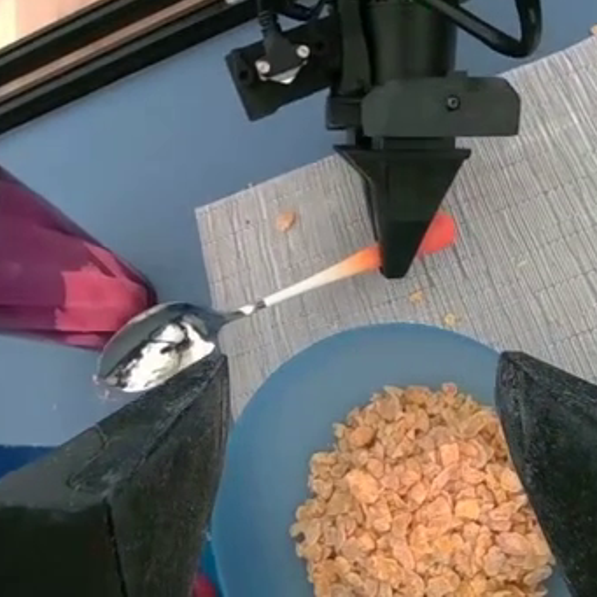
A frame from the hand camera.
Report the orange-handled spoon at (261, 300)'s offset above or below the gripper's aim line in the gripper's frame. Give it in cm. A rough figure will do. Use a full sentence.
In the end effector's frame, the vertical correction needed to align with the orange-handled spoon at (261, 300) is 8 cm down.
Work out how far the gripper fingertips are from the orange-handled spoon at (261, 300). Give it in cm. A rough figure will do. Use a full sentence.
The Euclidean distance from the gripper fingertips to the orange-handled spoon at (261, 300) is 27 cm.
